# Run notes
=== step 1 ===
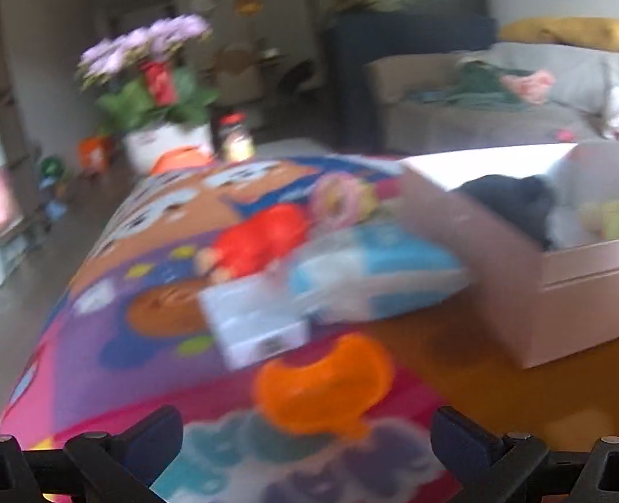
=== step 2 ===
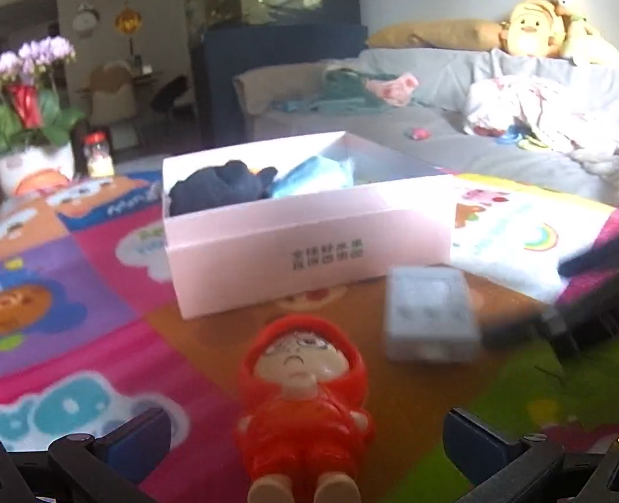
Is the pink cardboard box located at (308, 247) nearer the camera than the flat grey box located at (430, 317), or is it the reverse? Checking the pink cardboard box located at (308, 247) against the flat grey box located at (430, 317), the one with less depth is the flat grey box.
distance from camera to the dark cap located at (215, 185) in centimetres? The dark cap located at (215, 185) sits 31.3 cm from the camera.
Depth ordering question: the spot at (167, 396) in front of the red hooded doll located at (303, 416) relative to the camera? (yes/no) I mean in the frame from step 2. No
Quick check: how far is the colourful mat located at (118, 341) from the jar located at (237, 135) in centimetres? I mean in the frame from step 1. The segment joining the colourful mat located at (118, 341) and the jar located at (237, 135) has a length of 109.8 cm.
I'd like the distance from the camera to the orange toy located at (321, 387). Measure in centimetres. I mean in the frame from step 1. The z-distance from the camera to the orange toy located at (321, 387) is 18.6 cm.
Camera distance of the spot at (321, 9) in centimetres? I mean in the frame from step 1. The camera sees the spot at (321, 9) at a depth of 245.0 cm.
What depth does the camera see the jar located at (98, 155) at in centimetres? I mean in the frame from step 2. In camera coordinates, the jar located at (98, 155) has a depth of 119.1 cm.
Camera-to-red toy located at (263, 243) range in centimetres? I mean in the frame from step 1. The distance between the camera and the red toy located at (263, 243) comes out to 31.2 cm.
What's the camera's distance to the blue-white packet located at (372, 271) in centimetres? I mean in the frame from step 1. The distance from the camera to the blue-white packet located at (372, 271) is 24.5 cm.
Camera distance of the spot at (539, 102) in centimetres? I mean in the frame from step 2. Along the camera's viewing axis, the spot at (539, 102) is 102.0 cm out.
